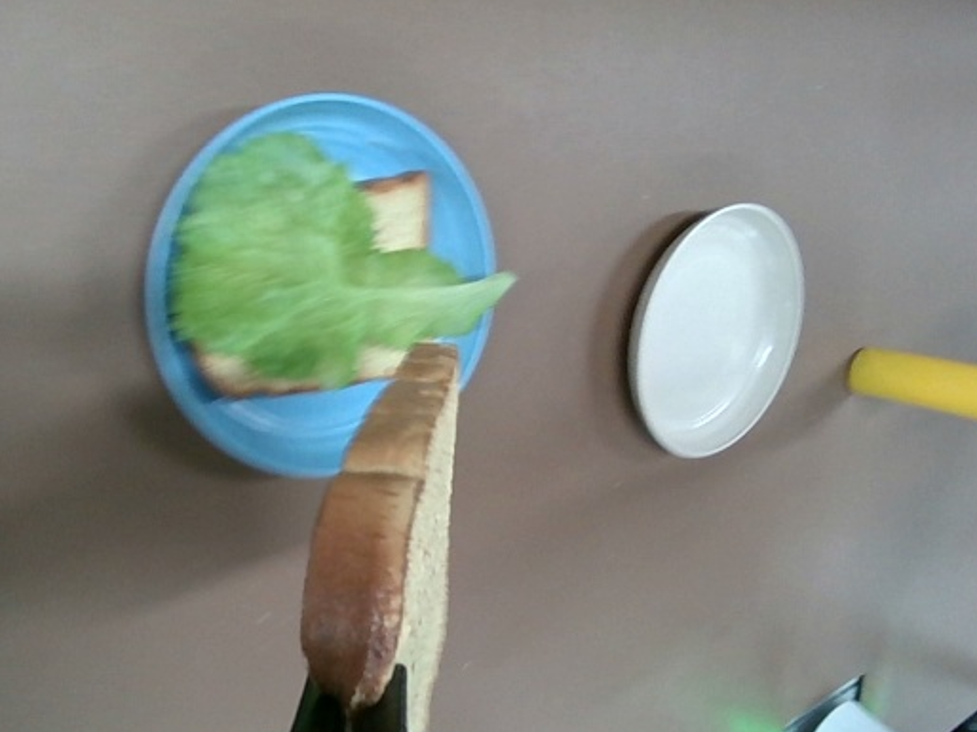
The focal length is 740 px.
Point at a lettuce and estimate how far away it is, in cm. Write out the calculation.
Position in the image: (284, 286)
Endpoints: (260, 372), (368, 211)
Apparent size = sqrt((368 - 260)^2 + (372 - 211)^2) = 194 px
Real size: about 10.2 cm
Depth = focal length * real size / apparent size = 740 * 10.2 / 194 = 38.9 cm
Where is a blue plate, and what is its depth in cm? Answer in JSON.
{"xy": [287, 434], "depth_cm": 41.4}
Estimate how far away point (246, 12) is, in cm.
35.5
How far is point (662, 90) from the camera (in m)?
0.512
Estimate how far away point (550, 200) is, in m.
0.485
